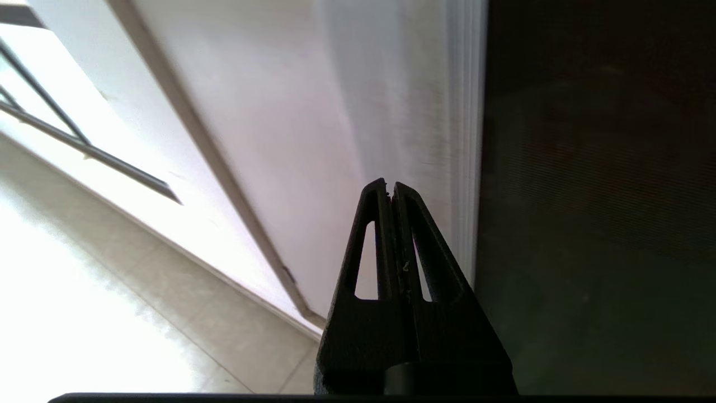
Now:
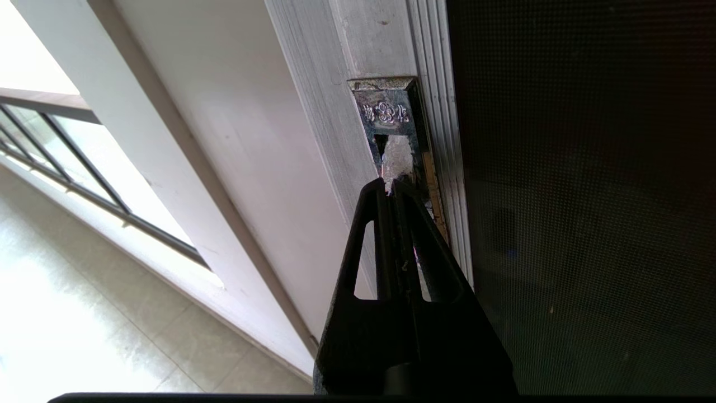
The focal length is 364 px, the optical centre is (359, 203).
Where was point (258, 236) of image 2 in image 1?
[227, 156]
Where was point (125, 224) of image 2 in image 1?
[85, 157]
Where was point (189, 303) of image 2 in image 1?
[159, 242]
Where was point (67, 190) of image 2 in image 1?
[19, 122]
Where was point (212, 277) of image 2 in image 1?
[179, 209]
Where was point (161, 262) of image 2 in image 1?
[127, 198]
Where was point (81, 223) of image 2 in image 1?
[39, 160]
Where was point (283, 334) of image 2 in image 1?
[255, 267]
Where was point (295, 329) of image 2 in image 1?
[267, 259]
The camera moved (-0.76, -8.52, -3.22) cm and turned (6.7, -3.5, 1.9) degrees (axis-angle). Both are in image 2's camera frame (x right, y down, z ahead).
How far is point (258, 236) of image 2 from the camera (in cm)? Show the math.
In image 1: (227, 156)
Lens distortion: small
Corrected for the turn = (227, 156) rotated by (-6.7, 3.5, -1.9) degrees = (252, 203)
Parallax in y = 203 − 236 = -33 px
Pixels from centre = 203 − 203 = 0 px
Depth = (focal length × move down − pixels from centre × move ahead) / parallax = (364 × (-8.52) − 0 × (-3.22)) / (-33) = (-3101.28 − 0) / (-33) = -3101.28 / (-33) = 94.0 cm
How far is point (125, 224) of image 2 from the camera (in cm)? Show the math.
In image 1: (85, 157)
Lens distortion: small
Corrected for the turn = (85, 157) rotated by (-6.7, 3.5, -1.9) degrees = (119, 209)
Parallax in y = 209 − 224 = -15 px
Pixels from centre = 209 − 203 = 6 px
Depth = (focal length × move down − pixels from centre × move ahead) / parallax = (364 × (-8.52) − 6 × (-3.22)) / (-15) = (-3101.28 − (-19.32)) / (-15) = -3081.96 / (-15) = 205.5 cm
